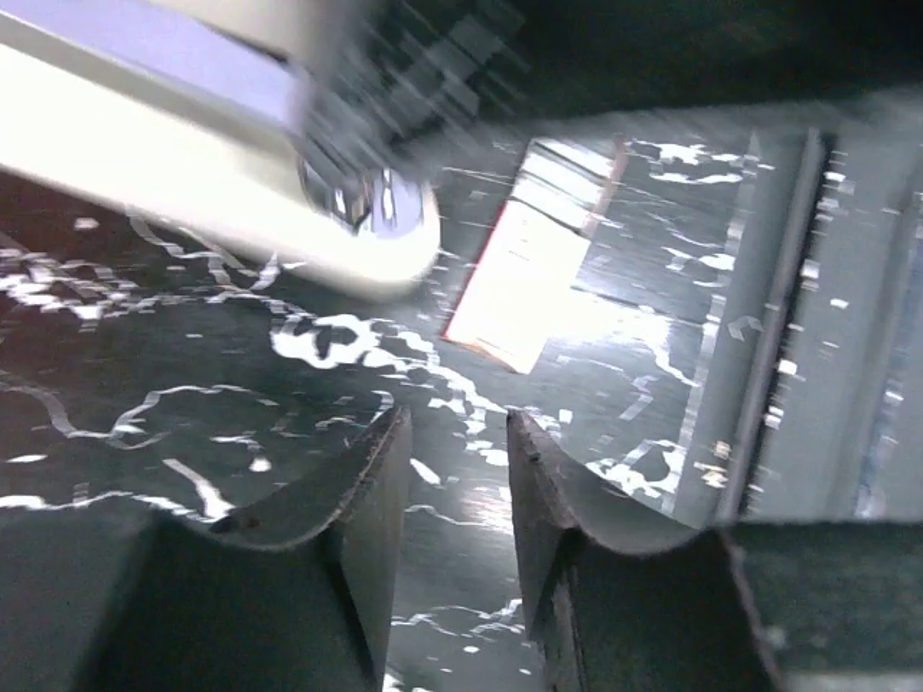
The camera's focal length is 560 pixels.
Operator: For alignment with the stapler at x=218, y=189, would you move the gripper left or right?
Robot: Left
